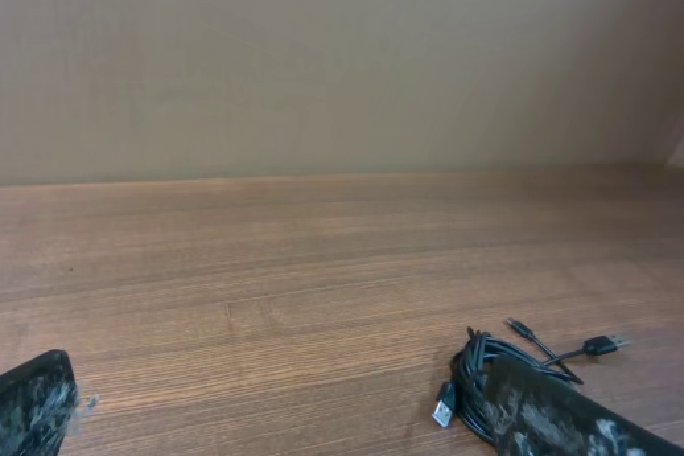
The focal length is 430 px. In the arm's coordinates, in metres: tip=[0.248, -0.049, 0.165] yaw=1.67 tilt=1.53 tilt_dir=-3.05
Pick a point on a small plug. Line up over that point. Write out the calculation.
Small plug: pixel (446, 399)
Where the gripper would land: below the picture
Offset right in the picture ≈ 0.131 m
Offset up in the picture ≈ 0.145 m
Picture right, in the arm's axes = (cos(yaw), sin(yaw)) = (cos(1.67), sin(1.67)) = (-0.099, 0.995)
Picture up, in the arm's axes = (-sin(yaw), cos(yaw)) = (-0.995, -0.099)
Move = offset right * picture right + offset up * picture up = 0.131 * (-0.099, 0.995) + 0.145 * (-0.995, -0.099) = (-0.157, 0.116) m
Target = tip + move = (0.248, -0.049) + (-0.157, 0.116) = (0.091, 0.067) m
Distance to move = sqrt((-0.157)^2 + 0.116^2) = 0.195 m
Lined up to begin with (within 0.02 m)? 0.195 >= 0.02, so no
